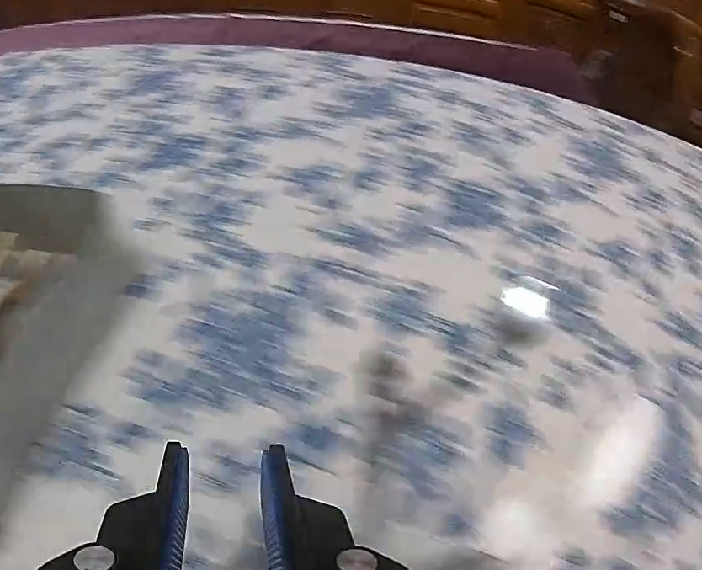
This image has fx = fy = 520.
**What is the distance between the camera and the spot at (593, 130)? A rough figure will do.**
Around 50 cm

**Is it the spot at (362, 162) or the spot at (208, 4) that's farther from the camera?**
The spot at (208, 4)

**how far is the spot at (531, 313) from the spot at (61, 390) in real life
A rough figure will do.**
Around 25 cm

**I need to know which is nearer the camera, the spot at (61, 390) or the spot at (173, 250).**
The spot at (61, 390)

